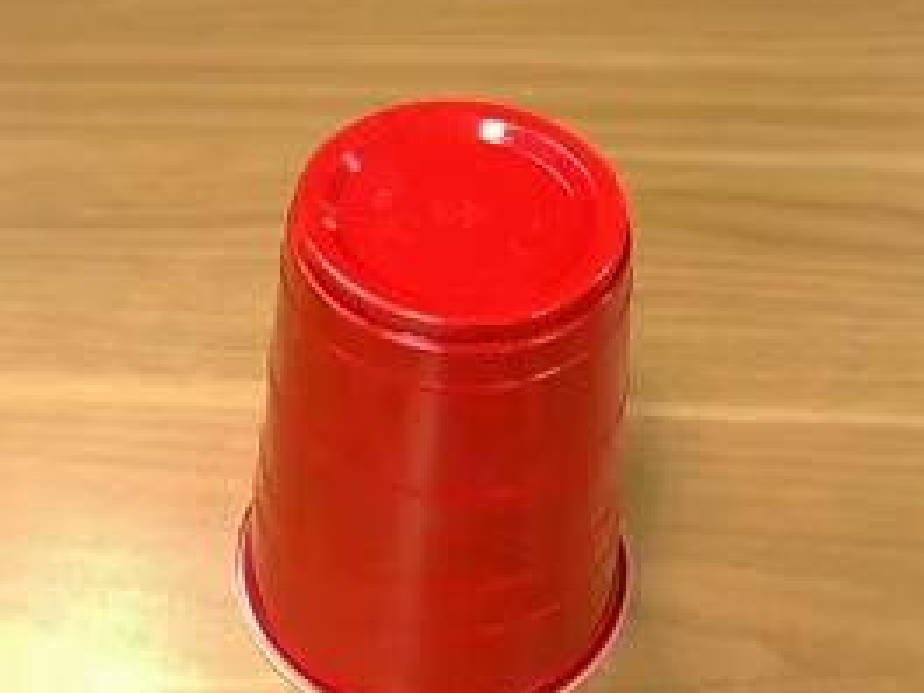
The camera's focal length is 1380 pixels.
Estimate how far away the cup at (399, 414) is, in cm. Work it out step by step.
True span ≈ 6.9 cm
Edge pixels: (267, 414), (621, 414)
Apparent span = 621 - 267 = 354 px
Distance from the camera = focal length · true span / apparent span = 1380 · 6.9 / 354 = 26.9 cm
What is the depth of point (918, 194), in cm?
43.0
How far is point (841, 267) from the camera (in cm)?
40.8
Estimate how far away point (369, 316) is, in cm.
23.5
